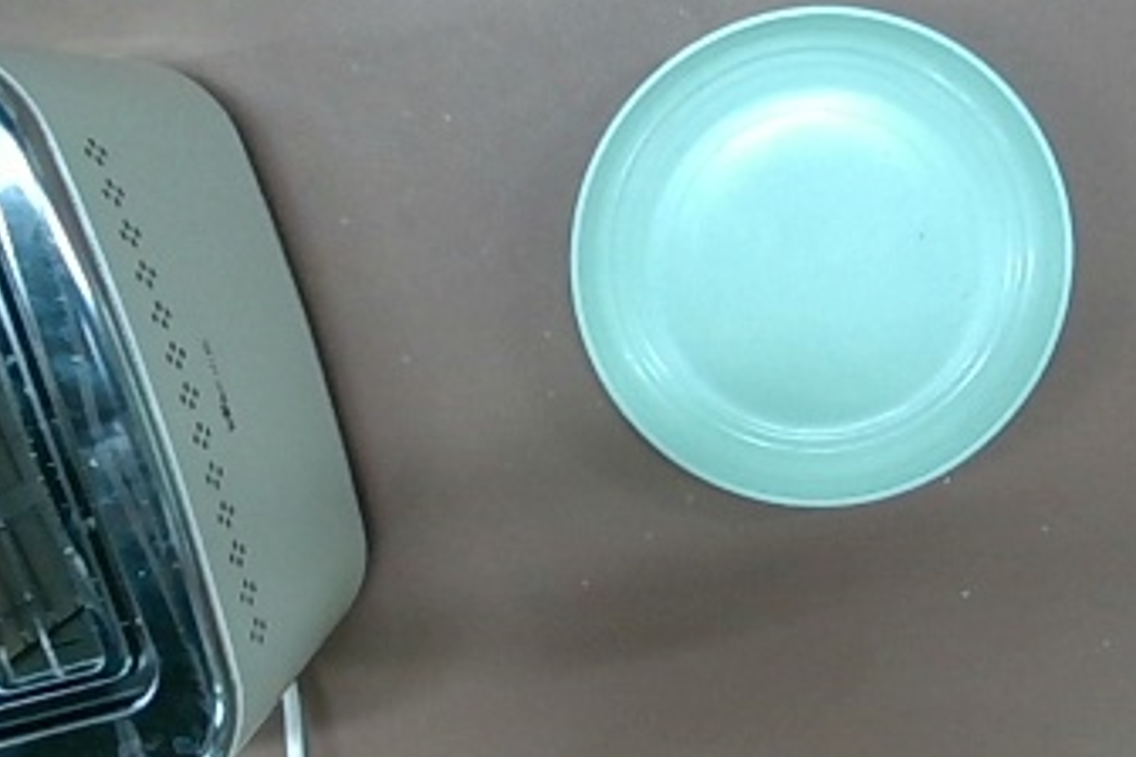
To turn away from the toaster, should the wrist camera pan right or left? Format: JSON
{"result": "right"}
If the toaster were pushed a little toward the right edge of the frame, would it get farther from the centre? Format: JSON
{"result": "no"}
